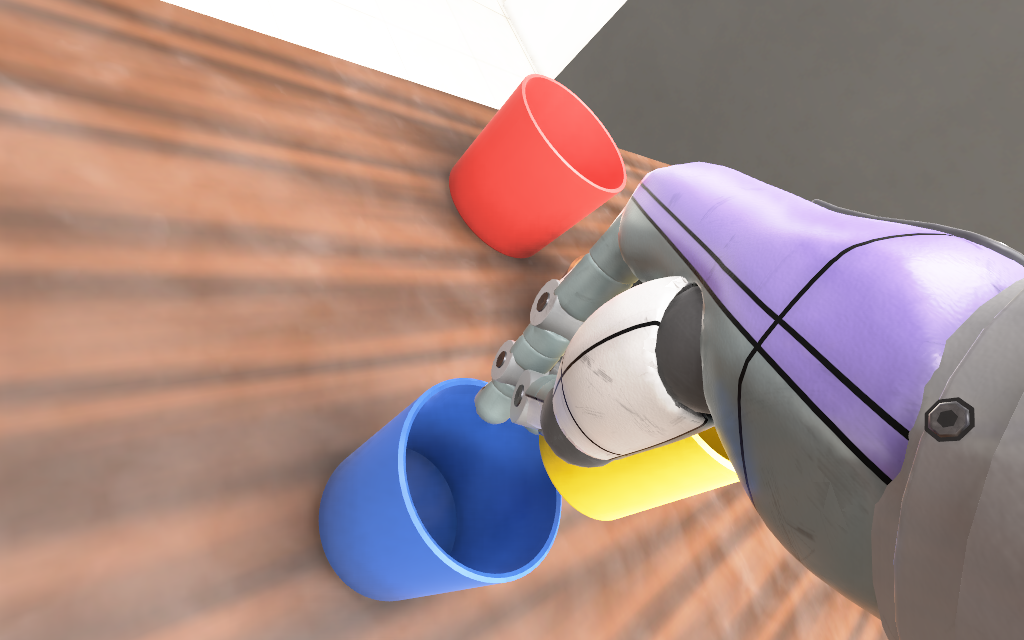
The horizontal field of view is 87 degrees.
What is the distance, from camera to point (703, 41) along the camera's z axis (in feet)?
6.699

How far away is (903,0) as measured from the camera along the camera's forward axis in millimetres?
1634

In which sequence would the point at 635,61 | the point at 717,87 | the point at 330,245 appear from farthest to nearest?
the point at 635,61
the point at 717,87
the point at 330,245

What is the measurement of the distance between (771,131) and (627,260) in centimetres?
209.8

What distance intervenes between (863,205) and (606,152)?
1697 mm

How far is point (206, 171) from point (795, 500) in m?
0.313

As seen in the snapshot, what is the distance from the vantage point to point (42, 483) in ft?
0.606

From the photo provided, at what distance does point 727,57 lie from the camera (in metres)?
1.988

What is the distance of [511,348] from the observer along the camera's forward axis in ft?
0.559

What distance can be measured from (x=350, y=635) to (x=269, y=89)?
0.316 metres

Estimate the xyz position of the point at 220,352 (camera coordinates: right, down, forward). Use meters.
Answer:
(-0.133, 0.015, 0.245)

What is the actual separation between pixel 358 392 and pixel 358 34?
184.7 centimetres

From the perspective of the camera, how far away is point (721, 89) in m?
2.010

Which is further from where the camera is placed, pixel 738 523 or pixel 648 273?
pixel 738 523

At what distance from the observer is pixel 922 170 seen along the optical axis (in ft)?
5.353

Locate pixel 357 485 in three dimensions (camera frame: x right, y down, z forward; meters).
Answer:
(-0.061, 0.065, 0.211)

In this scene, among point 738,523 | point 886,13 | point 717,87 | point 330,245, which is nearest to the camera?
point 330,245

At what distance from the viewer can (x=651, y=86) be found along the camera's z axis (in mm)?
2193

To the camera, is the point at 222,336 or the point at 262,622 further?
the point at 222,336

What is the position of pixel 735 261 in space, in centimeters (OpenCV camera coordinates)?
(3.3, -0.9, 8.0)

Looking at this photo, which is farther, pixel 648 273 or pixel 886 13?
pixel 886 13

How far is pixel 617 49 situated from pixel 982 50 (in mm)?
1228

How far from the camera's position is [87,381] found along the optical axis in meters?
0.207
